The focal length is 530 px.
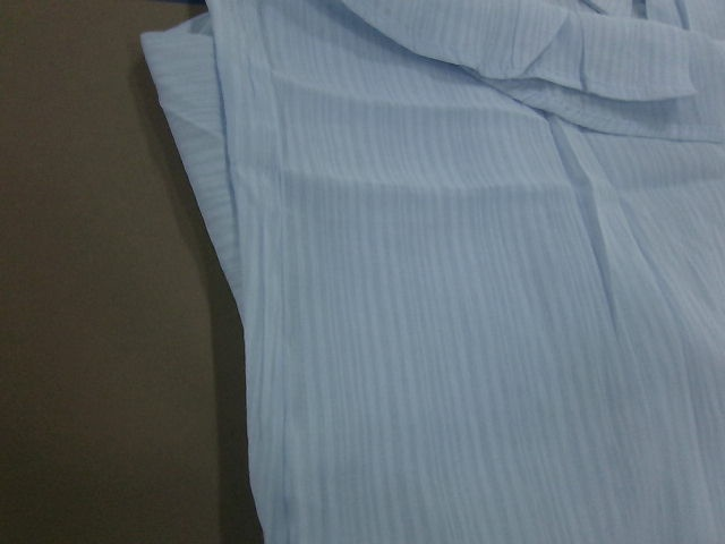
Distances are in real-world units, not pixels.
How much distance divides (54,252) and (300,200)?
9.3 cm

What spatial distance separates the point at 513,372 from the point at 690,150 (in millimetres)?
171

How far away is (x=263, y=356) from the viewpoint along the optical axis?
19.4 centimetres

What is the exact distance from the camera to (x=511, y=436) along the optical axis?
0.211 meters

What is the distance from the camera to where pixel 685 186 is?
0.277 meters

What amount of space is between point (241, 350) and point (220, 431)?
0.097ft

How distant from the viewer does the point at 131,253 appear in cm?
19.8

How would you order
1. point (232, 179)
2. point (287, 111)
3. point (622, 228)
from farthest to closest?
point (622, 228), point (287, 111), point (232, 179)

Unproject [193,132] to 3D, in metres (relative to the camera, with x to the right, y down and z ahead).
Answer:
(-0.068, -0.057, 0.210)

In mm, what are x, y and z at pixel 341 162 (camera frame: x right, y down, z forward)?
(-9, -48, 226)

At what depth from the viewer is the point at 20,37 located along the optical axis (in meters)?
0.213

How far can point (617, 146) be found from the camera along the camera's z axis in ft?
0.891

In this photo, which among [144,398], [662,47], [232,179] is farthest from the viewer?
[662,47]

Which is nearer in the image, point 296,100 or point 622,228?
point 296,100

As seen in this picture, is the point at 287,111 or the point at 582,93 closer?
the point at 287,111

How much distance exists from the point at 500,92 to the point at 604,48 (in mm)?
72

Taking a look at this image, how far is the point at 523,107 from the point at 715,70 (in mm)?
136

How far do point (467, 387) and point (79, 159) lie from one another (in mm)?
176

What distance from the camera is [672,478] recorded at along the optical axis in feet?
0.727

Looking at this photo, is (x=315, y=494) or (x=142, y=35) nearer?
(x=315, y=494)

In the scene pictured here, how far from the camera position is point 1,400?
172 mm

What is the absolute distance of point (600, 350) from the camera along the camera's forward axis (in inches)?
9.10

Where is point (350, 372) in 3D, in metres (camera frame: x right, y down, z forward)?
(-0.005, 0.037, 0.202)
